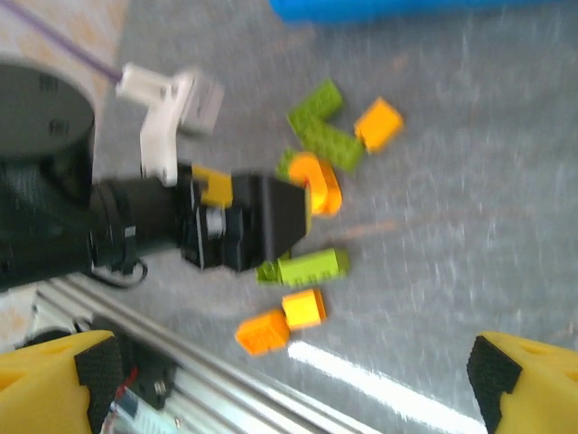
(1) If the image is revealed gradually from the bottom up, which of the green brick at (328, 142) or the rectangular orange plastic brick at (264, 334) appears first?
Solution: the rectangular orange plastic brick
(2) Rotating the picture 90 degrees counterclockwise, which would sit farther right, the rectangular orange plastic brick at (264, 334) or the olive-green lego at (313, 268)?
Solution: the rectangular orange plastic brick
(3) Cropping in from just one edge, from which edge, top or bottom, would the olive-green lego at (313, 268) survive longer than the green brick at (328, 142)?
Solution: top
